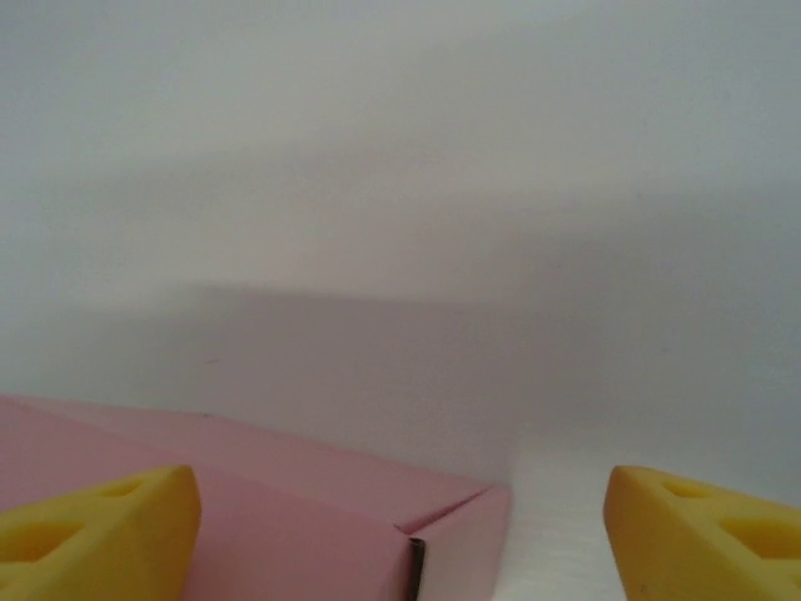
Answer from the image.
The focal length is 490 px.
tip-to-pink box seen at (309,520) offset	left: 0.02 metres, down: 0.01 metres, forward: 0.00 metres
